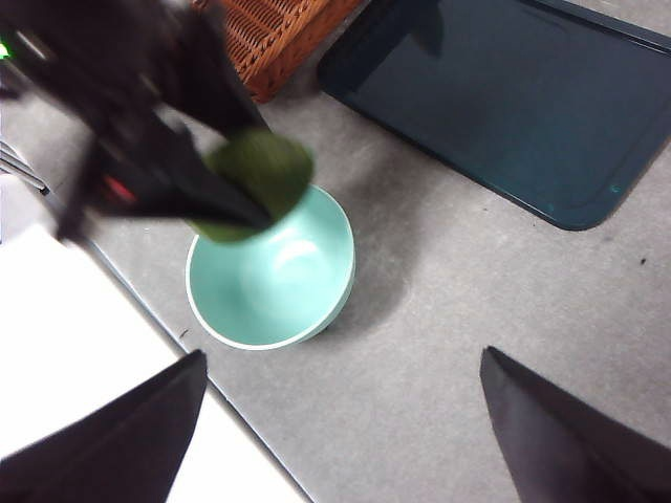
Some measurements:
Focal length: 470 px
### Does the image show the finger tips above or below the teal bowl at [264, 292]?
below

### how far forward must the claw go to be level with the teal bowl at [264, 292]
21.9 centimeters

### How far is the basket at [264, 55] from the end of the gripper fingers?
30.7 centimeters

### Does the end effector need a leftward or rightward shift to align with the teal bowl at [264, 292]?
left

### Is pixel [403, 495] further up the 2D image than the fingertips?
no

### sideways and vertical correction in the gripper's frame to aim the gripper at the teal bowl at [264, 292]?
left by 6.1 centimeters, then down by 8.8 centimeters

